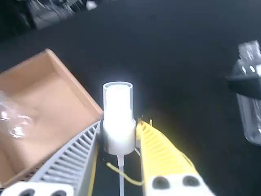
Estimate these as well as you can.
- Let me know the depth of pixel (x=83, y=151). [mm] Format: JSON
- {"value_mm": 99}
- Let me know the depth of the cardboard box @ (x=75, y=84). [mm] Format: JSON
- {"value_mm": 297}
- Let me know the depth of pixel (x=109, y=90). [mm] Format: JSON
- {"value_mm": 116}
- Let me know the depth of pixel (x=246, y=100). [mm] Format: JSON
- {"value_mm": 219}
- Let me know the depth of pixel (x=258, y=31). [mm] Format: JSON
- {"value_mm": 451}
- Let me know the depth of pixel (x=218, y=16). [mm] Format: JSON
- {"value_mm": 475}
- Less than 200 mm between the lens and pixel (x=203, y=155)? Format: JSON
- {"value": false}
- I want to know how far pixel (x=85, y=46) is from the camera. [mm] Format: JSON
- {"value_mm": 411}
